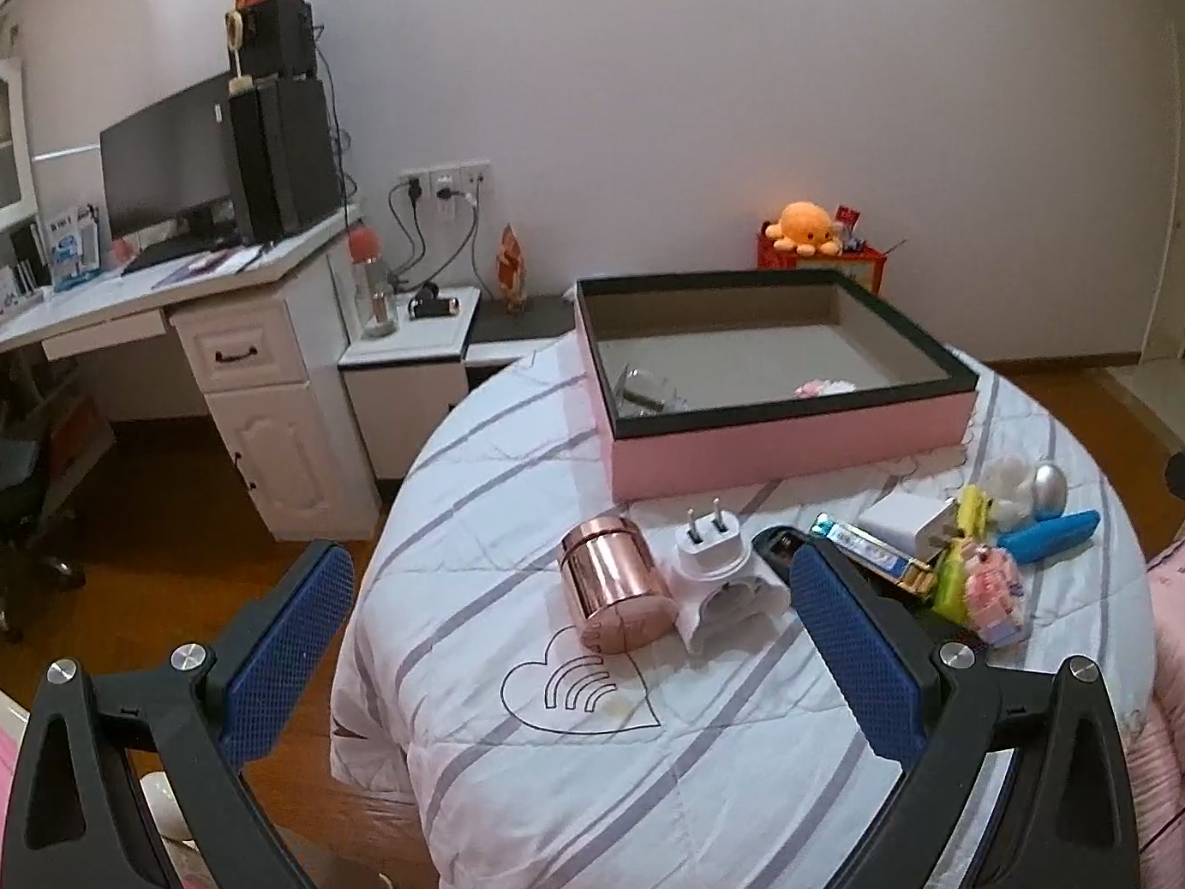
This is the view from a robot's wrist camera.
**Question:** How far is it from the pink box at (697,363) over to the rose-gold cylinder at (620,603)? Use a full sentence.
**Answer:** Measured in 3D, the distance from the pink box at (697,363) to the rose-gold cylinder at (620,603) is 28.0 cm.

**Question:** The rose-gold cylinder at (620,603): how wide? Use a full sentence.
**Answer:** The rose-gold cylinder at (620,603) is roughly 4.3 cm across.

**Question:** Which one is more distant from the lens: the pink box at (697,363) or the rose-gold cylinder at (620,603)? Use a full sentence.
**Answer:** Of the pink box at (697,363) and the rose-gold cylinder at (620,603), the more remote from the camera is the pink box.

